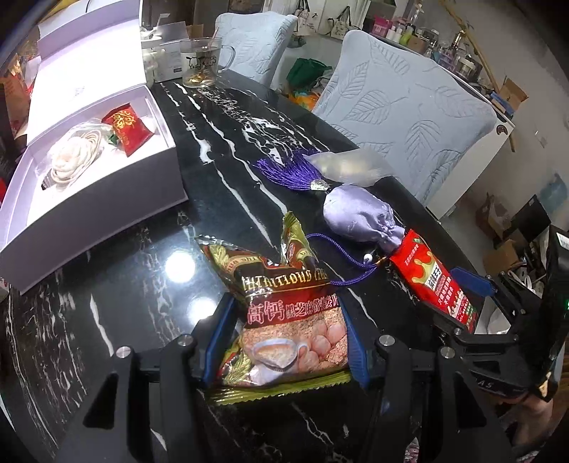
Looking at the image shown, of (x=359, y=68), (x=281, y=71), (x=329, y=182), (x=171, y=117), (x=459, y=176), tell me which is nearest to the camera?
(x=329, y=182)

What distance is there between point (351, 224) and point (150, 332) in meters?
0.168

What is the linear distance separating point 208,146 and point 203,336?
21.9cm

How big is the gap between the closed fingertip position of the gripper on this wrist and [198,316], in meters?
0.058

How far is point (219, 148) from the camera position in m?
0.229

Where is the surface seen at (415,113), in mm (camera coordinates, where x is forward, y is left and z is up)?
(379, -311, 298)

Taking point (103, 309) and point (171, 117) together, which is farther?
point (171, 117)

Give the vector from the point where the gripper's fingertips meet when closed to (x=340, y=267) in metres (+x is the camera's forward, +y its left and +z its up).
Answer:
(0.041, -0.046, 0.013)

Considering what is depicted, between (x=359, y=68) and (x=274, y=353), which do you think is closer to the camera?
(x=274, y=353)

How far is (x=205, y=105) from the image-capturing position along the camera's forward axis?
29.1 centimetres

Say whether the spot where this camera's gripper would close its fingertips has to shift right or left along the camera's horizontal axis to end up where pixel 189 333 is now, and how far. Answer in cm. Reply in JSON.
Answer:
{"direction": "left", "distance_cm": 6.1}

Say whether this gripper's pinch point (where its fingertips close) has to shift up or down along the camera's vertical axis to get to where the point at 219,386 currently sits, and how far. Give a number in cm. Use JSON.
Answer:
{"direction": "down", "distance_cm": 2.5}

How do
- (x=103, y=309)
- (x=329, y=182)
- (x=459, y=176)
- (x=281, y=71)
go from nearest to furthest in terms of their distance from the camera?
(x=103, y=309) < (x=329, y=182) < (x=459, y=176) < (x=281, y=71)

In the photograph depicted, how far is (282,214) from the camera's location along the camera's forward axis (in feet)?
0.626

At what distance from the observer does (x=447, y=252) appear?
8.30 inches

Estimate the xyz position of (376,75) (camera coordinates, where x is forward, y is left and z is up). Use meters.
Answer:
(0.398, -0.236, 0.420)

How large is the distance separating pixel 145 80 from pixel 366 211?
348 mm

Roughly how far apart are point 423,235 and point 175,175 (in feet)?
0.856

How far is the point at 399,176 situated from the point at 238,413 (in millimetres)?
526

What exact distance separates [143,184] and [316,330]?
0.506 feet

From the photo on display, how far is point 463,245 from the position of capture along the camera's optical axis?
1.354m

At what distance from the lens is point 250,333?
7.7 centimetres

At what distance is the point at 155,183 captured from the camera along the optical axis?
146 mm

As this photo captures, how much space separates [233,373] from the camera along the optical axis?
0.074m

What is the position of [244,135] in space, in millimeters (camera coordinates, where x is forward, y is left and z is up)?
(252, 49, 133)

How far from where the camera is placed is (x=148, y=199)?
5.95 inches

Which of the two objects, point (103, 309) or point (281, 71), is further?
point (281, 71)
